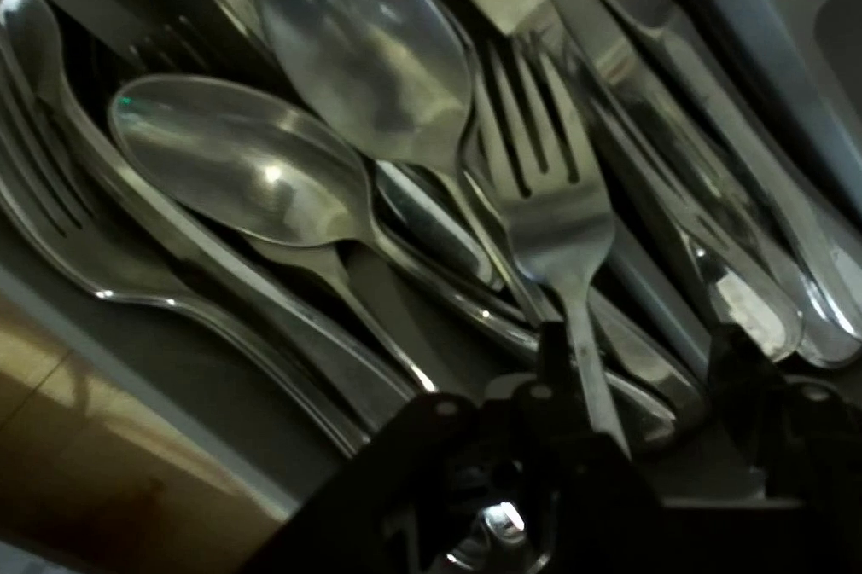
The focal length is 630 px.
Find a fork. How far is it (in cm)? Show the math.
Position in the image: (562, 246)
Edge pixels: (518, 265), (614, 229)
Apparent size = sqrt((614 - 518)^2 + (265 - 229)^2) = 103 px
Physical size: about 2.5 cm
Depth = focal length * physical size / apparent size = 630 * 2.5 / 103 = 15.3 cm
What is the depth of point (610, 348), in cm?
20.4
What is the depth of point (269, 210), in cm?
16.7
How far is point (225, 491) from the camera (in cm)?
22.4
